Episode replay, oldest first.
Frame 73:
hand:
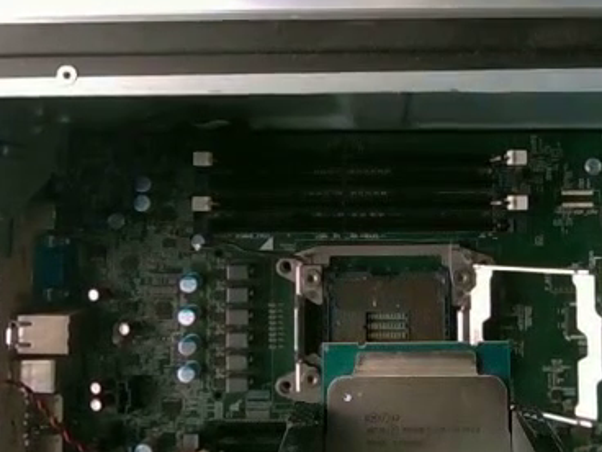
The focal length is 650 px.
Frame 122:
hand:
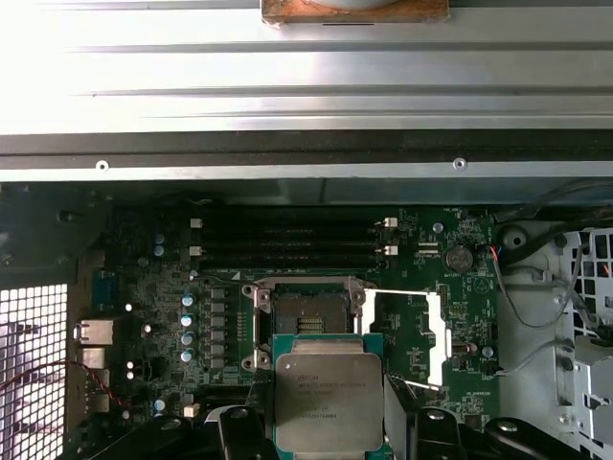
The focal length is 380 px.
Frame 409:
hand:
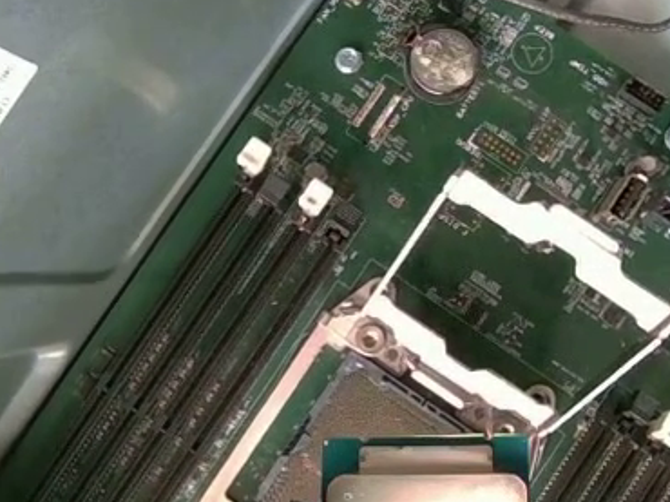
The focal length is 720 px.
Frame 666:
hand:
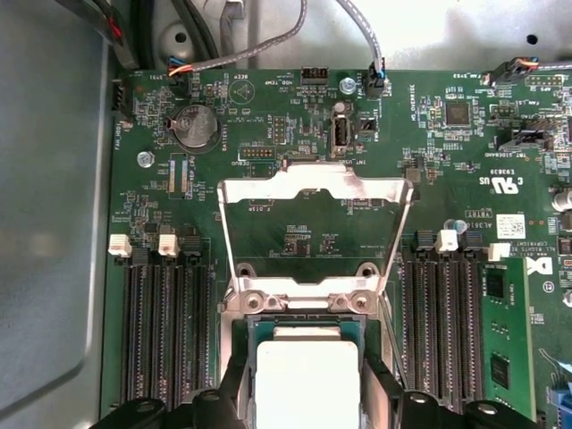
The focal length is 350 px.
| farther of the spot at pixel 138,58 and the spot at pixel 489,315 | The spot at pixel 138,58 |
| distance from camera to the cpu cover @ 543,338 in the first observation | 11.7 inches |
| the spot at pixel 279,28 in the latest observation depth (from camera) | 7.3 inches |
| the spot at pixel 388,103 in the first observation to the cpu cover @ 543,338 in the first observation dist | 5.4 inches |
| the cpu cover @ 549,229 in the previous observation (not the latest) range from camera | 6.2 inches |
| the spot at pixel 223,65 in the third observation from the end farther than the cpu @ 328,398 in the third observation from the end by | 6.8 inches |
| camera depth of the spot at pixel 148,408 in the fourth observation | 3.6 inches |
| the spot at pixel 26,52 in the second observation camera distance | 12.6 inches |
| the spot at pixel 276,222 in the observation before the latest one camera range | 8.2 inches |
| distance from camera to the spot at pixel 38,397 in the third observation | 8.5 inches |
